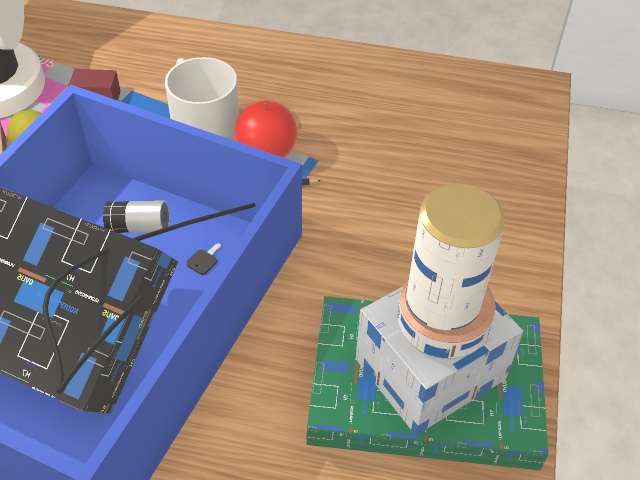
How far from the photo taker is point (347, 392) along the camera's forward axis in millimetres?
831

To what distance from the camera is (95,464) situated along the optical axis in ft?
2.26

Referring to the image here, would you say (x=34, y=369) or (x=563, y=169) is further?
(x=563, y=169)

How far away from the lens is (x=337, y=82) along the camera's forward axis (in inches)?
46.53

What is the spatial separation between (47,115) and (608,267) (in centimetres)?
127.3

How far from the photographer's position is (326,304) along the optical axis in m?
0.90

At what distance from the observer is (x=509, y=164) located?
1.08m

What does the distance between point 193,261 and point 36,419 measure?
24.2 centimetres

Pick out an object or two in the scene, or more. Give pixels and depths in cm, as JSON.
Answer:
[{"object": "key", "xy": [203, 260], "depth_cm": 96.9}, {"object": "battery", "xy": [135, 216], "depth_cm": 86.5}]

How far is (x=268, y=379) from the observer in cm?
87.9

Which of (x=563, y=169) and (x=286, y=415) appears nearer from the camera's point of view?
(x=286, y=415)

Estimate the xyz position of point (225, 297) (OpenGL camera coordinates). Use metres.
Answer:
(-0.093, -0.057, -0.830)

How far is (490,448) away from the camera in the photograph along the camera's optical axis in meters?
0.80

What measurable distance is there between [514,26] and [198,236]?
5.306 feet

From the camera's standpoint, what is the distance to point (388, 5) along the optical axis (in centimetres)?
239.2

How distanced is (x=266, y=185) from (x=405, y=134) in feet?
0.84

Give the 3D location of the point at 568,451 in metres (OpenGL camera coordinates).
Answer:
(0.452, -0.384, -1.533)

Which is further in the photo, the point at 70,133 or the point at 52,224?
the point at 70,133
